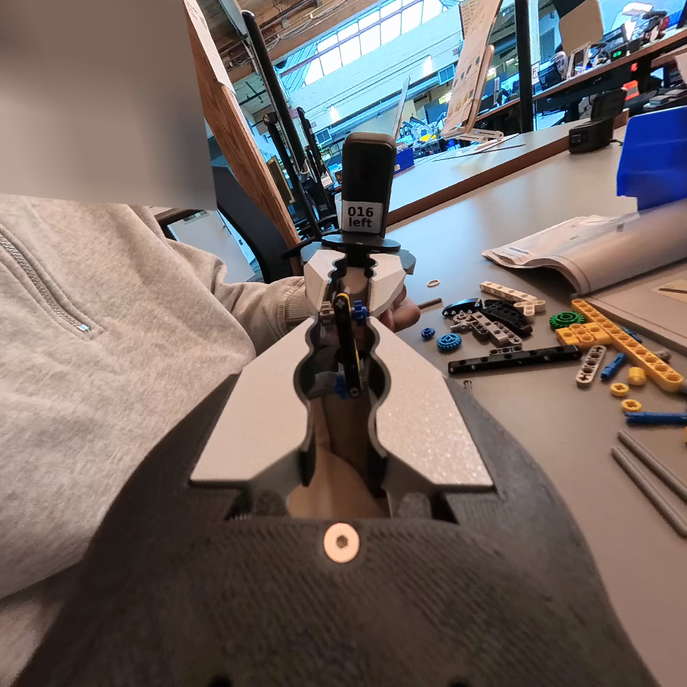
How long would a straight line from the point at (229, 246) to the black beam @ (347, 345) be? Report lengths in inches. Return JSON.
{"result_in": 196.1}

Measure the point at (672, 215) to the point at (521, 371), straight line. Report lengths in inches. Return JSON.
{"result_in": 7.6}

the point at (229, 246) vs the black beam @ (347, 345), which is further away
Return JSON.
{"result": "point at (229, 246)"}

